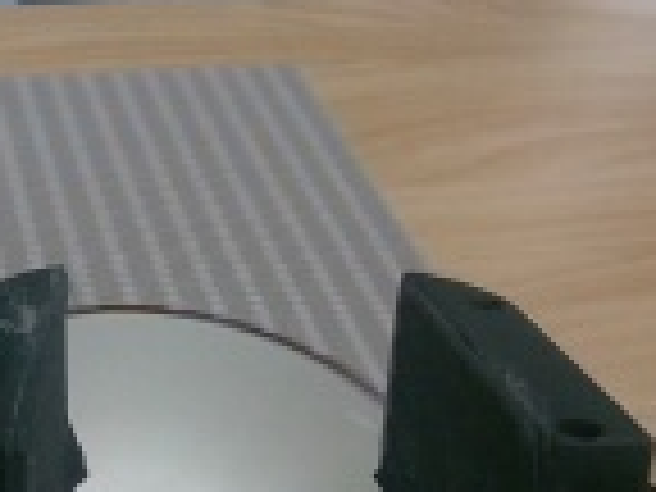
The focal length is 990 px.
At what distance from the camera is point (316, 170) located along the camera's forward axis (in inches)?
14.53

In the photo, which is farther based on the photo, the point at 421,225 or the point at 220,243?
the point at 421,225

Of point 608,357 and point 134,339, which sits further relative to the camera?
point 608,357

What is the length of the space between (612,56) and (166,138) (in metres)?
0.223

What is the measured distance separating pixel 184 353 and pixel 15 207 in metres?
0.151

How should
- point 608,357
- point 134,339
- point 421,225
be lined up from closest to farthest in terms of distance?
point 134,339 < point 608,357 < point 421,225

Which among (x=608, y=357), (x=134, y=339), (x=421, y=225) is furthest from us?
(x=421, y=225)

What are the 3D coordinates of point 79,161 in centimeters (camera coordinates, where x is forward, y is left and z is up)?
(34.5, 8.8, 3.0)

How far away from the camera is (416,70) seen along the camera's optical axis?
440 millimetres

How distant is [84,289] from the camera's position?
0.971 feet

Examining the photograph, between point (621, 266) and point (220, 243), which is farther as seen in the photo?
point (621, 266)

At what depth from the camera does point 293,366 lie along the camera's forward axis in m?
0.192

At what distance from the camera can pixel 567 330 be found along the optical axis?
0.331m

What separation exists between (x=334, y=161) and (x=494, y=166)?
6.3 centimetres

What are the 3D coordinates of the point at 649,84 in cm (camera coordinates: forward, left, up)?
(47.2, -13.6, 6.9)

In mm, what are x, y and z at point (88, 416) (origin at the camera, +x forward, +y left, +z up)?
(191, 48, -34)

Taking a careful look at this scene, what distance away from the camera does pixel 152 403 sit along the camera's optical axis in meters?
0.194

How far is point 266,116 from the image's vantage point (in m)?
0.390

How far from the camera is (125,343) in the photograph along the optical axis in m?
0.190

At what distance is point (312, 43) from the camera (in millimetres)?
442

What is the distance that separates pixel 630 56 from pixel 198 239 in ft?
0.834

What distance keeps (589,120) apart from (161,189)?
190 millimetres

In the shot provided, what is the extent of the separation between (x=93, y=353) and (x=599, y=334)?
0.194 metres
